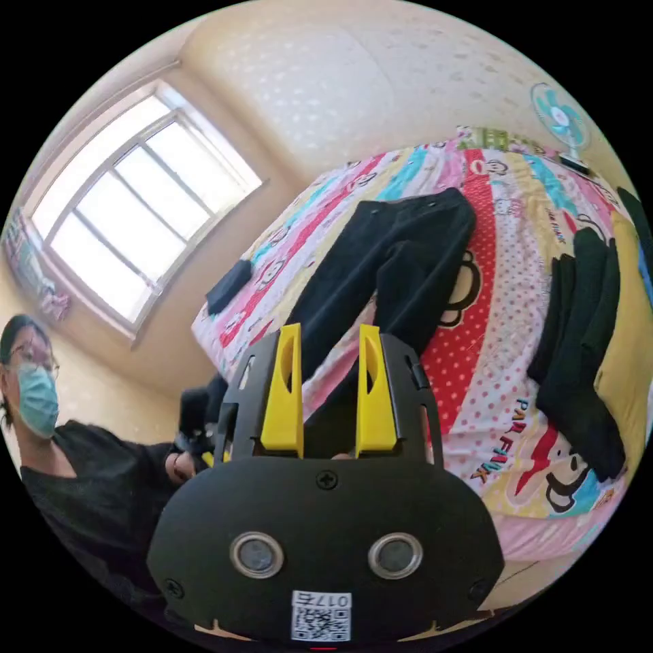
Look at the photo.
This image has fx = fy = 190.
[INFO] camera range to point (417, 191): 63.0 cm
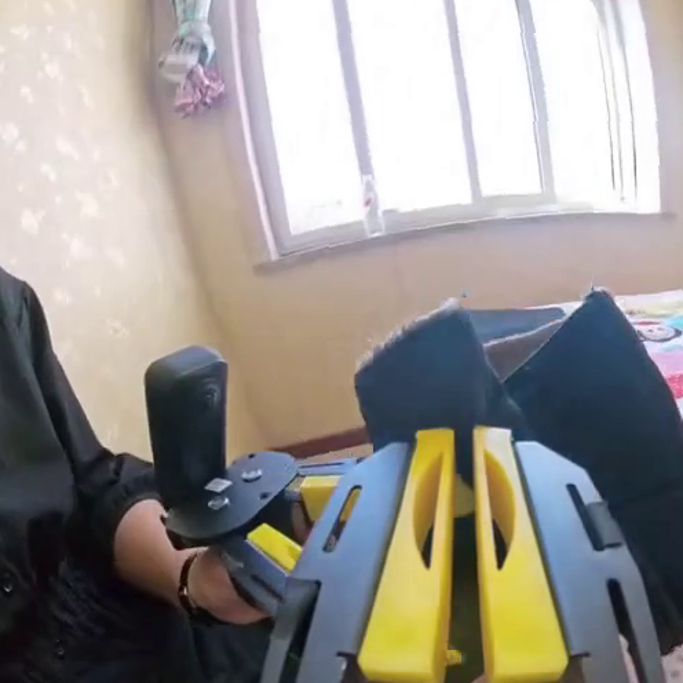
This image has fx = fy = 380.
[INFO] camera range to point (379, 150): 203.8 cm
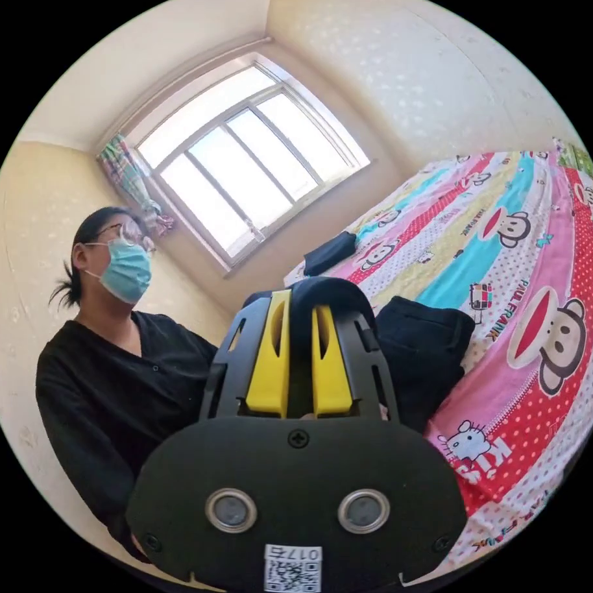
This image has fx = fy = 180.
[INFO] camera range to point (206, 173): 179.1 cm
